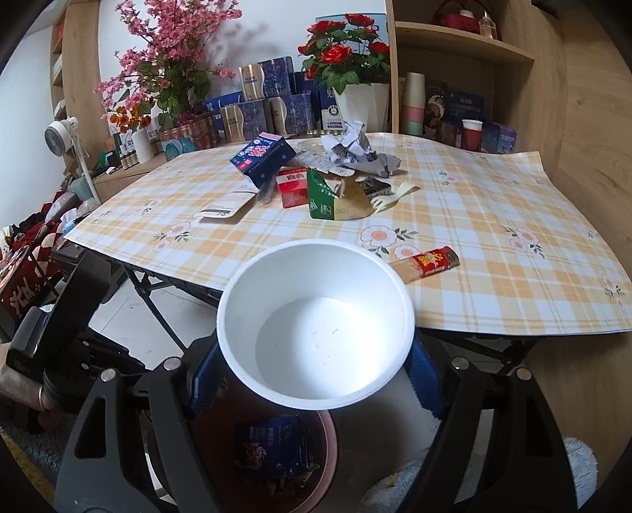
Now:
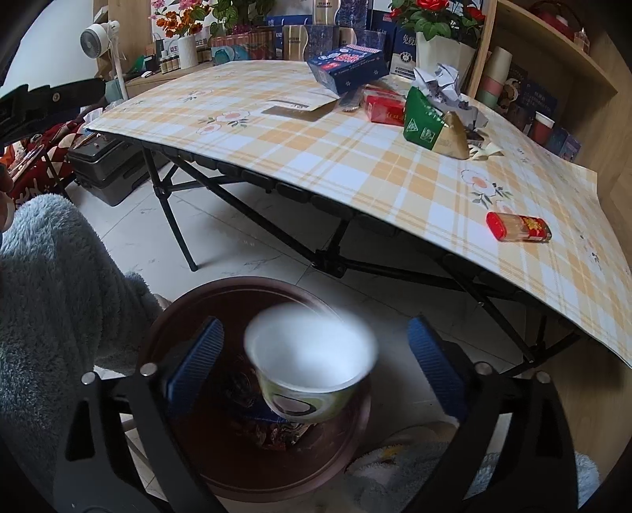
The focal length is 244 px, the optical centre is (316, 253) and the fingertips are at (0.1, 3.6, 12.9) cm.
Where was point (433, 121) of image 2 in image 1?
[326, 196]
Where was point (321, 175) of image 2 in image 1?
[237, 277]
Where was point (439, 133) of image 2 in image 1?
[334, 206]
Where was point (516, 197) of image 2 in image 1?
[422, 233]
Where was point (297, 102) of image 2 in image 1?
[222, 209]
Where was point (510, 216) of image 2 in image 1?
[406, 260]
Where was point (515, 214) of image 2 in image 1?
[414, 254]
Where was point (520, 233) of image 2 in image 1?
[415, 273]
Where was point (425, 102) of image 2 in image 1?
[319, 180]
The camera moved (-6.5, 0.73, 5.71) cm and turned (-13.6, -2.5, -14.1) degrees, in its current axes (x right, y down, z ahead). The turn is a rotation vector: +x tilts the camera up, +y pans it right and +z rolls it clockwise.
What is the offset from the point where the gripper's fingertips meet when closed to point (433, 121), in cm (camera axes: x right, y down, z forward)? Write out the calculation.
Same point in image 1: (326, 196)
Lens distortion: too large to triangulate
Depth by eye ≈ 18.4 cm
Right of the camera ≈ 10.9 cm
Down from the camera ≈ -12.3 cm
Offset = (right, down, depth) − fingertips = (10.9, -12.3, 18.4) − (0.1, 3.6, 12.9) = (10.8, -15.9, 5.5) cm
Between the fingers? no
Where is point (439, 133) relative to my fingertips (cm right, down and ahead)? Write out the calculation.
Same point in image 1: (334, 206)
Lens distortion: too large to triangulate
Depth by eye ≈ 18.7 cm
Right of the camera ≈ 11.5 cm
Down from the camera ≈ -11.2 cm
Offset = (right, down, depth) − fingertips = (11.5, -11.2, 18.7) − (0.1, 3.6, 12.9) = (11.4, -14.8, 5.8) cm
Between the fingers? no
